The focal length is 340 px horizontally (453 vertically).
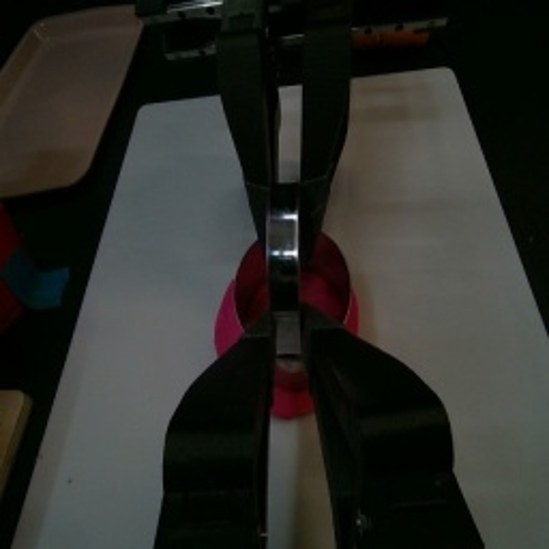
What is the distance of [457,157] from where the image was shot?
22.3 cm

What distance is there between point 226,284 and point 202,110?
0.125 metres

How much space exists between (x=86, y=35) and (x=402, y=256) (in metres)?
0.345

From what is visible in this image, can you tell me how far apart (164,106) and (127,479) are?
0.212m

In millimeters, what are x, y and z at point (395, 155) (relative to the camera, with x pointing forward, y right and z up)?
(229, 81, 64)

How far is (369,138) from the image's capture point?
23.7 cm

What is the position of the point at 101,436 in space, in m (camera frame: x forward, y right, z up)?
(0.172, -0.091, -0.061)

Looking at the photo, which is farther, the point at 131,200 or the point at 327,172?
the point at 131,200

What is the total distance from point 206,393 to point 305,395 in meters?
0.089

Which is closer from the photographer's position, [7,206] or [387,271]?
[387,271]

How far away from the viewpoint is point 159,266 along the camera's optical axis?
211 mm

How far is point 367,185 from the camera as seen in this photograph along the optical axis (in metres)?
0.220

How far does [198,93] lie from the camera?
280mm

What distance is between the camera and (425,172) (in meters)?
0.220

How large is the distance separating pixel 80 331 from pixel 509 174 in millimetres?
278

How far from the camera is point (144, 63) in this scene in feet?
1.001

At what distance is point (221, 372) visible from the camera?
0.095 meters

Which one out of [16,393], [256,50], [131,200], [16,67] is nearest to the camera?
[256,50]

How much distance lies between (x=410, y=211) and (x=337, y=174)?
5.1cm

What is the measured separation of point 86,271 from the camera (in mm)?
217

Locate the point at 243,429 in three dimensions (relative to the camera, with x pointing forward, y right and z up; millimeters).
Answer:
(73, -7, -25)

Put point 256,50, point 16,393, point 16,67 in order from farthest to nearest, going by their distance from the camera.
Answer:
point 16,67 → point 16,393 → point 256,50

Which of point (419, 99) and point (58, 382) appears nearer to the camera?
point (58, 382)
